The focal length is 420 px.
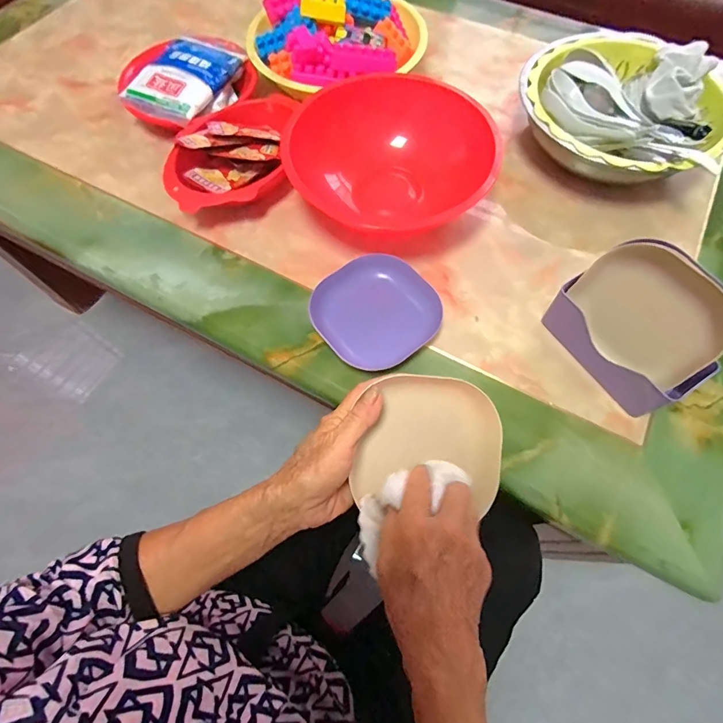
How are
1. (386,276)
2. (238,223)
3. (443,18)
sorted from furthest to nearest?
(443,18), (238,223), (386,276)

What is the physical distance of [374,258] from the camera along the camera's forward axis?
47.3cm

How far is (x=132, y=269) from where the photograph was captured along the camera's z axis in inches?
19.83

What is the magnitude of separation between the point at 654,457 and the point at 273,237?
0.481 meters

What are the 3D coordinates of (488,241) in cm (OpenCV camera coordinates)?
(15.8, -14.9, 51.5)

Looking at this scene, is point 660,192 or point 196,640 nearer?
point 196,640

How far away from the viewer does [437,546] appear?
272mm

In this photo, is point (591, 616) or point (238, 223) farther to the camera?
point (591, 616)

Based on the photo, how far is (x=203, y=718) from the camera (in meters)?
0.253

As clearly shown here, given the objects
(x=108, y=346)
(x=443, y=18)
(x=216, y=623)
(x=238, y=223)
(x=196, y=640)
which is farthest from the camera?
(x=108, y=346)

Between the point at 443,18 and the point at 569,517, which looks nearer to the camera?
the point at 569,517

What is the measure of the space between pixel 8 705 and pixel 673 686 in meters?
0.891

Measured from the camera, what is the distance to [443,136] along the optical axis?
1.671ft

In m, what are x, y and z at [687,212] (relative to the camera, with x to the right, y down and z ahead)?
(0.408, -0.186, 0.521)

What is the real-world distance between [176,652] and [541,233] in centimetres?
55.6

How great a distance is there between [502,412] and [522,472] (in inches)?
2.37

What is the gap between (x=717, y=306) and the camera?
0.344 m

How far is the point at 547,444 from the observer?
1.350ft

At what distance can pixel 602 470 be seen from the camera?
40.0 centimetres

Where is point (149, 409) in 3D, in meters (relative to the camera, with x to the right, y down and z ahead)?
(-0.474, 0.107, 0.926)

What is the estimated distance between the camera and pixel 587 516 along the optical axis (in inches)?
15.18

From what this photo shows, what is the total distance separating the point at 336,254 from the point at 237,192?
5.42 inches

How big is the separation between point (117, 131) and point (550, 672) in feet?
3.760
